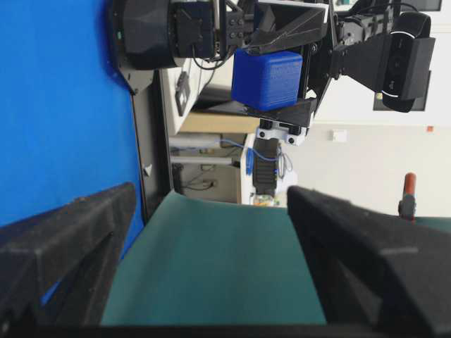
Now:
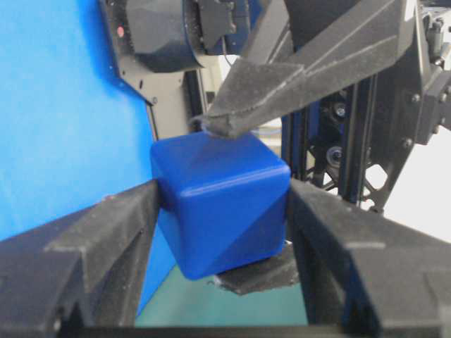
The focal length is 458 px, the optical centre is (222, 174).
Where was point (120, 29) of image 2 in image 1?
[119, 33]
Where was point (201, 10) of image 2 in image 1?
[178, 23]
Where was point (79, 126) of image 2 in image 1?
[90, 101]
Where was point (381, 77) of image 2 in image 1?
[317, 41]
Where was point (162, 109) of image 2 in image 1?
[138, 101]
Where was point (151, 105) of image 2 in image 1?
[133, 94]
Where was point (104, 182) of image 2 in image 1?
[103, 148]
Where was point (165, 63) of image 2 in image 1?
[149, 61]
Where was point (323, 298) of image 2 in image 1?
on the gripper
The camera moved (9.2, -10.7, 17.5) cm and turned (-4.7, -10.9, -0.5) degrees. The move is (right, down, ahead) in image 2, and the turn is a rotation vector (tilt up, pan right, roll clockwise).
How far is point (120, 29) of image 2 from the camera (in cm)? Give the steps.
Match in image 1: (119, 33)
Lens distortion: small
Corrected for the turn = (119, 33) rotated by (4.7, 10.9, 0.5) degrees = (208, -6)
Disparity in x = 208 − 120 = 88 px
Pixels from centre = 208 − 222 = -14 px
Depth = (focal length × move right − pixels from centre × move ahead) / disparity = (458 × 9.2 − (-14) × 17.5) / 88 = (4213.6 − (-245)) / 88 = 4458.6 / 88 = 50.7 cm
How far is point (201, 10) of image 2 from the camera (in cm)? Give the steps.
Match in image 1: (178, 23)
Lens distortion: small
Corrected for the turn = (178, 23) rotated by (4.7, 10.9, 0.5) degrees = (267, -20)
Disparity in x = 267 − 201 = 66 px
Pixels from centre = 267 − 222 = 45 px
Depth = (focal length × move right − pixels from centre × move ahead) / disparity = (458 × 9.2 − 45 × 17.5) / 66 = (4213.6 − 787.5) / 66 = 3426.1 / 66 = 51.9 cm
